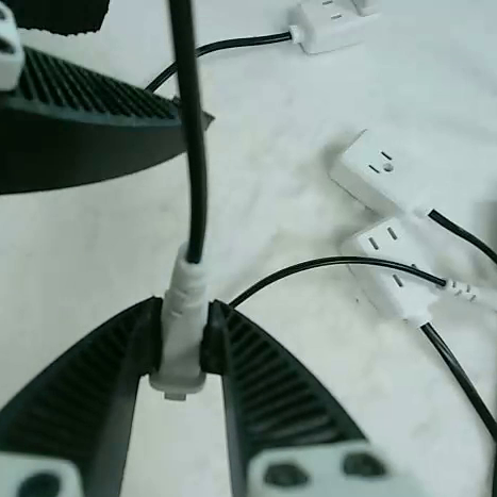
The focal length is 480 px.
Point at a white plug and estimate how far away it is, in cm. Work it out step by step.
Pixel: (181, 367)
Edges: (160, 317), (206, 319)
Span in the image = √((206 − 160)² + (319 − 317)²) = 46 px
Real span ≈ 1.2 cm
Depth = focal length × real span / span in the image = 480 × 1.2 / 46 = 12.5 cm
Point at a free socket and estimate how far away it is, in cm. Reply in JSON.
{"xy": [378, 169], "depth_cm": 27.4}
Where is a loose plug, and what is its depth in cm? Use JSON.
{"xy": [484, 301], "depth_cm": 26.0}
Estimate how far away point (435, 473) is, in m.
0.232
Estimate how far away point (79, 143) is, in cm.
10.0
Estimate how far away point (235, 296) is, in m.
0.255
